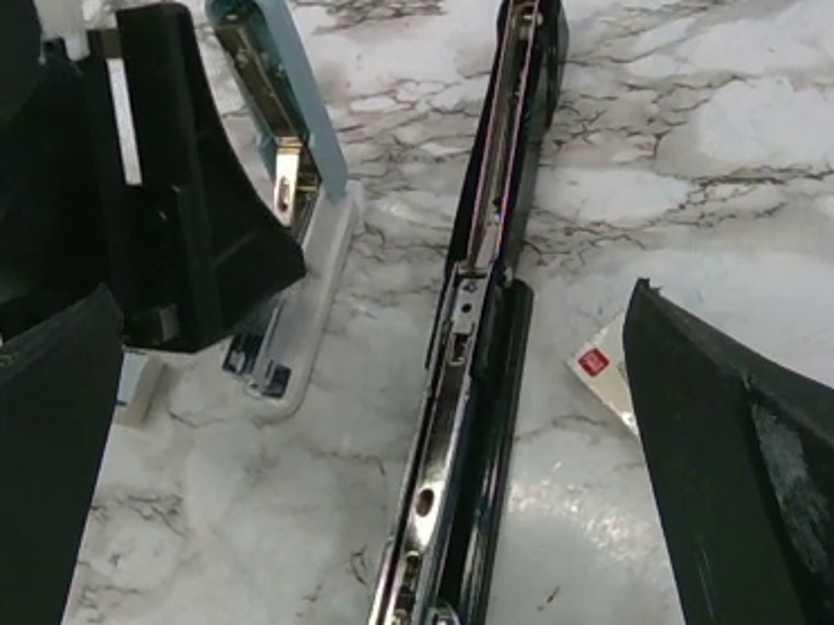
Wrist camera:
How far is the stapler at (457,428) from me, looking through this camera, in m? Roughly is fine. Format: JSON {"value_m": 0.30}
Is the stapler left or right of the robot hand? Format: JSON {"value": "right"}
